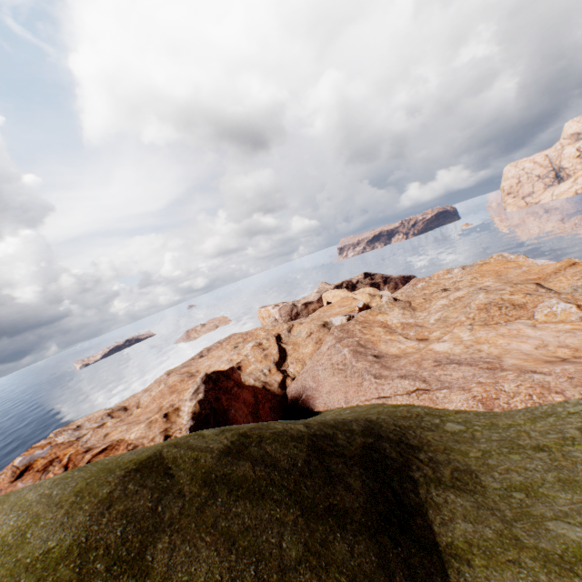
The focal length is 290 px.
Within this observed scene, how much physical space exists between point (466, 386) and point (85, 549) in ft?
76.8

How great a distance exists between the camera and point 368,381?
94.9 ft

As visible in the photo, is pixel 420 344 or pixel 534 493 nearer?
pixel 534 493

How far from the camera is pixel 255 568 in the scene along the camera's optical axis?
23.0 feet

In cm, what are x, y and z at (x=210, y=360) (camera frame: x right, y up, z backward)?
(-1601, -1384, -5791)

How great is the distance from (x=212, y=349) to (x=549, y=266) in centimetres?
6903

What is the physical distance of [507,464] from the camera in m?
13.0

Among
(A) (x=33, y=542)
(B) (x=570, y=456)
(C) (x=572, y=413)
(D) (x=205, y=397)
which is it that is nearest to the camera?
(A) (x=33, y=542)

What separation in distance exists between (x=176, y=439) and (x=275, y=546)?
562cm

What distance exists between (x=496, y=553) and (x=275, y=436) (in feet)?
25.4

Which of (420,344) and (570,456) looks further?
(420,344)

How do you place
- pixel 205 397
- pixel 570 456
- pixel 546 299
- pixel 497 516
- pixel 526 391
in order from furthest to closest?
pixel 546 299 > pixel 205 397 > pixel 526 391 > pixel 570 456 > pixel 497 516

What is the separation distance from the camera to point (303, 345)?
5078 centimetres

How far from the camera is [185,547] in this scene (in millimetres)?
7176

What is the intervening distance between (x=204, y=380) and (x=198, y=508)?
18.9 m

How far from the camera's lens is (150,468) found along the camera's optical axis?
363 inches

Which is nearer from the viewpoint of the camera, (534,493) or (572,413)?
(534,493)

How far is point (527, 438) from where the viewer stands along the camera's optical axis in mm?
14758

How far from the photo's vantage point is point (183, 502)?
8180 millimetres

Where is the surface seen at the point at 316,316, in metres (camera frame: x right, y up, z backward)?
(5.97, -5.97, -69.44)

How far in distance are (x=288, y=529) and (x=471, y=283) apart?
48.1 m

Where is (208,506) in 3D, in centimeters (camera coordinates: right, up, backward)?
(-232, -608, -819)

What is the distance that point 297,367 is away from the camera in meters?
45.4
